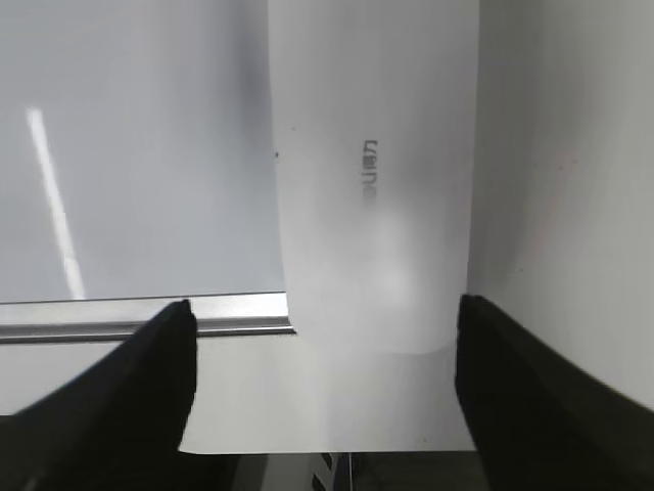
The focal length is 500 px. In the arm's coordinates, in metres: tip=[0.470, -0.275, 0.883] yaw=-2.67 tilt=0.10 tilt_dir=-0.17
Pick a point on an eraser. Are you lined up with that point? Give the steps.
Eraser: at (373, 184)
Spot straight below the gripper: (333, 253)
Gap right in the image ~ 0.012 m
Gap up in the image ~ 0.024 m
Image right, in the arm's axes = (cos(yaw), sin(yaw)) = (cos(-2.67), sin(-2.67)) = (-0.891, -0.454)
Image up, in the arm's axes = (-sin(yaw), cos(yaw)) = (0.454, -0.891)
Move = gap right * image right + gap up * image up = 0.012 * (-0.891, -0.454) + 0.024 * (0.454, -0.891) = (0.000, -0.027) m
Target = tip + move = (0.470, -0.275) + (0.000, -0.027) = (0.470, -0.302) m
Distance to move = sqrt(0.000**2 + (-0.027)**2) = 0.027 m
Lined up (within 0.02 m)? 0.027 >= 0.02, so no
